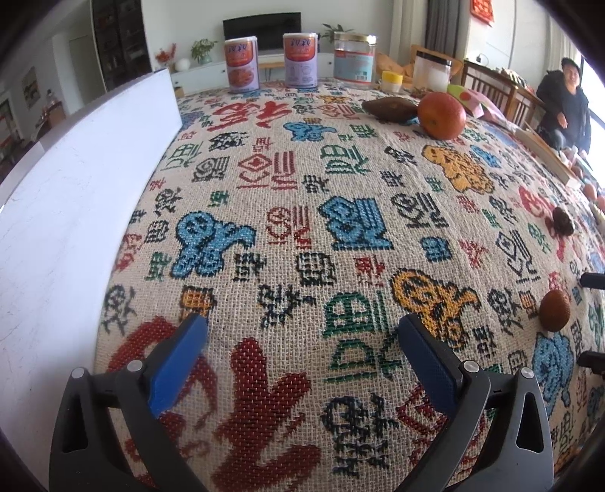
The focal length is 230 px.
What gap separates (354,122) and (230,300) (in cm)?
26.4

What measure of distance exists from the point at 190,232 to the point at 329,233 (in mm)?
97

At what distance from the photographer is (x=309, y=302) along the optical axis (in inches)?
4.78

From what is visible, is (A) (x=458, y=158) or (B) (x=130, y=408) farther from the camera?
(A) (x=458, y=158)

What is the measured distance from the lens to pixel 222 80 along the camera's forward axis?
81.89 inches

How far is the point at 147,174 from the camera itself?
19.4 centimetres

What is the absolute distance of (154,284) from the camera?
0.128 metres

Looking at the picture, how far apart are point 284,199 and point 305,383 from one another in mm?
126

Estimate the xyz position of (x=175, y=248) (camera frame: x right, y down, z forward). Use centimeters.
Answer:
(-8.5, -0.1, 14.5)

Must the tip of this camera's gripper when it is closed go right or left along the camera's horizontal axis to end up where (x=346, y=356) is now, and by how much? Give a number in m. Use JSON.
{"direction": "right", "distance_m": 0.023}

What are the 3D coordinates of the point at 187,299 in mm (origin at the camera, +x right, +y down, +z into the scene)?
(-65, 29, 122)

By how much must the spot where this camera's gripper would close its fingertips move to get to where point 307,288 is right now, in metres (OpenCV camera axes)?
(0.005, -0.014, -0.004)

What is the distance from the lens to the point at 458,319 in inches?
4.31

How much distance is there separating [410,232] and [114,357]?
0.693 feet

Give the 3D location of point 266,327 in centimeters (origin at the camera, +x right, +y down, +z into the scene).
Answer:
(-1.7, 3.9, 11.3)

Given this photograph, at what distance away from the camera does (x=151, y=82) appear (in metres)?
0.174

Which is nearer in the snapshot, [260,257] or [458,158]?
[260,257]

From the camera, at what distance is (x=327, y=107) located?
30.2 centimetres

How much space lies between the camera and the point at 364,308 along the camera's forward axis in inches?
4.66

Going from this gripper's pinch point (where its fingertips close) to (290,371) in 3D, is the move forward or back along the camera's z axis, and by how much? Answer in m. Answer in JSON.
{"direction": "back", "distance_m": 0.031}

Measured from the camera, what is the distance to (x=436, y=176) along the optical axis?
19.2cm

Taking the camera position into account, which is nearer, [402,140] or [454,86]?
[402,140]

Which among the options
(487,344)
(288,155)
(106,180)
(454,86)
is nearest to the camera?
(487,344)

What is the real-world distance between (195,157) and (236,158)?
0.051 metres

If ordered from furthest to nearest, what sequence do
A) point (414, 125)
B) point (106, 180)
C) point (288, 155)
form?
point (414, 125), point (288, 155), point (106, 180)

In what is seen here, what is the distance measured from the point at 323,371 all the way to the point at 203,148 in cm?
24.5

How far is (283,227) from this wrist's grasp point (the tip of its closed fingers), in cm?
5.6
